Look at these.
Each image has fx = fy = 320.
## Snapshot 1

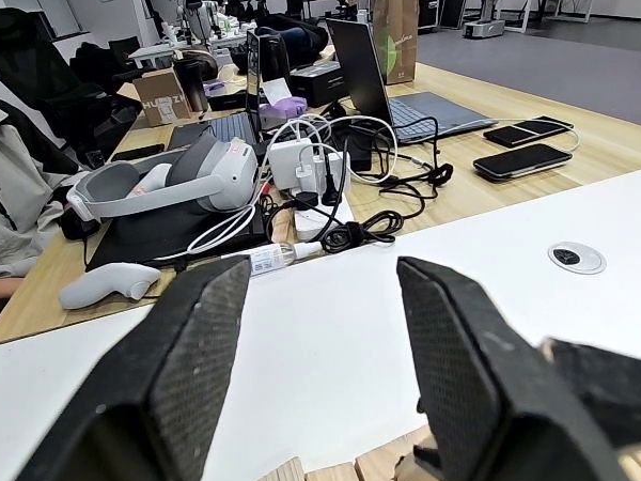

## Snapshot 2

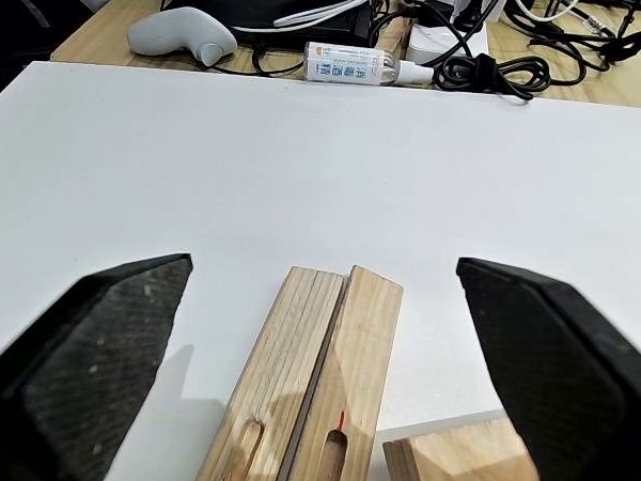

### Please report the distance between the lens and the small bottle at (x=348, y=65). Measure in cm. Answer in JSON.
{"value_cm": 35.3}

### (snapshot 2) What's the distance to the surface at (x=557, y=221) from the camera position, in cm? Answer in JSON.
{"value_cm": 26.3}

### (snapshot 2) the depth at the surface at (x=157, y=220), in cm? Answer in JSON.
{"value_cm": 26.0}

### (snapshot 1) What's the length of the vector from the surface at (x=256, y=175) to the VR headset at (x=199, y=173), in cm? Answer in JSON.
{"value_cm": 10.9}

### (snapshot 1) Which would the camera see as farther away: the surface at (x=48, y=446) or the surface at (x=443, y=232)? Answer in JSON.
{"value": "surface at (x=443, y=232)"}

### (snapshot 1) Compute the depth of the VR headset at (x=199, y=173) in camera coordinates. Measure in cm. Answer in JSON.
{"value_cm": 48.3}

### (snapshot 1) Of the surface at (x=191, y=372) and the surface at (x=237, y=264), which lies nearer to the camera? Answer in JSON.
{"value": "surface at (x=191, y=372)"}

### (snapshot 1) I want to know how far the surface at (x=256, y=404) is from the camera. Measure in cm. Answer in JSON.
{"value_cm": 29.7}

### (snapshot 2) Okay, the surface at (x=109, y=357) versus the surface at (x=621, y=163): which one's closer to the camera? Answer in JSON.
{"value": "surface at (x=109, y=357)"}

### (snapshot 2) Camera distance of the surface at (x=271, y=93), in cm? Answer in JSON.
{"value_cm": 35.9}

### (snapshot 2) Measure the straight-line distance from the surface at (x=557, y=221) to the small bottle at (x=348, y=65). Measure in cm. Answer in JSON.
{"value_cm": 25.2}

